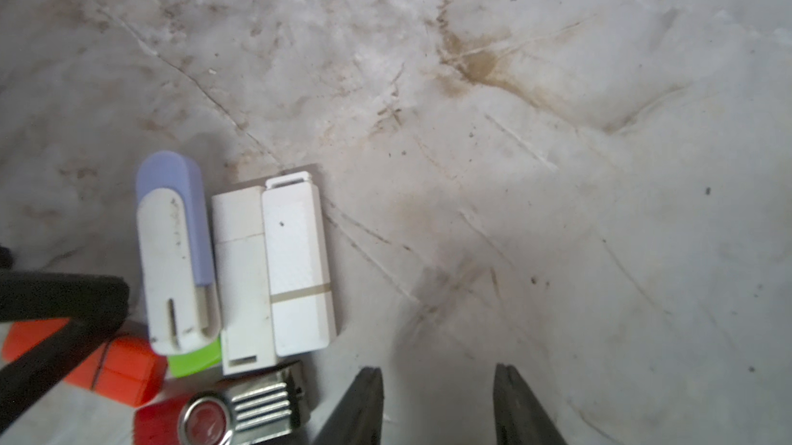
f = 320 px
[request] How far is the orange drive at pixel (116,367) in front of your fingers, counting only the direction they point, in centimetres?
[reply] 0.7
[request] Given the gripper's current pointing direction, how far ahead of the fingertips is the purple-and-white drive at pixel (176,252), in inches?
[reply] 0.8
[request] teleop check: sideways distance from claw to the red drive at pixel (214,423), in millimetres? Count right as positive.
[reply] -70
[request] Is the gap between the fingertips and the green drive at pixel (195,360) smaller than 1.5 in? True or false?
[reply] False
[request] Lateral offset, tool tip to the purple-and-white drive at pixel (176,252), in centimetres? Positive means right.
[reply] -8.2
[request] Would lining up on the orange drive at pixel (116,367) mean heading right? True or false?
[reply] False
